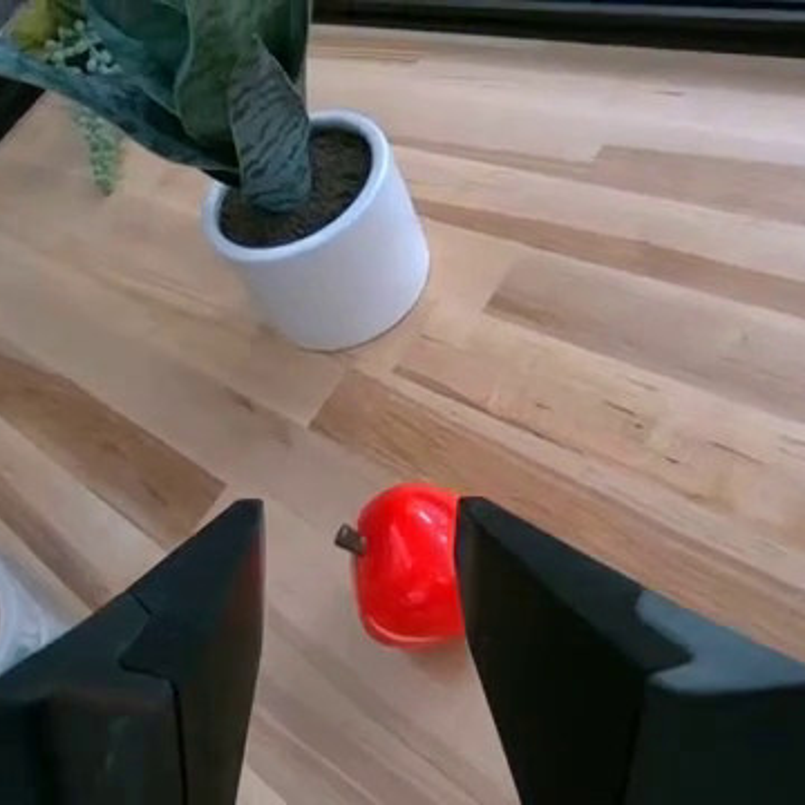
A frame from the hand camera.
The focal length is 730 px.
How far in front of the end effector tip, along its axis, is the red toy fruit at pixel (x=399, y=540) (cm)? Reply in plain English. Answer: Ignoring sideways offset, the red toy fruit at pixel (x=399, y=540) is ahead of the fingertips along the approach axis by 12.3 centimeters.
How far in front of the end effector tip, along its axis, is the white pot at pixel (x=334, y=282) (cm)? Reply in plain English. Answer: Ignoring sideways offset, the white pot at pixel (x=334, y=282) is ahead of the fingertips along the approach axis by 23.4 centimeters.
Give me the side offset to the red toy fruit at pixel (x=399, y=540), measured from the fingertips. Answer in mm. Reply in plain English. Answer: With respect to the gripper tips, the lateral displacement of the red toy fruit at pixel (x=399, y=540) is 24 millimeters right.
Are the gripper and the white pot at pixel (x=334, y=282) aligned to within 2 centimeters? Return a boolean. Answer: True
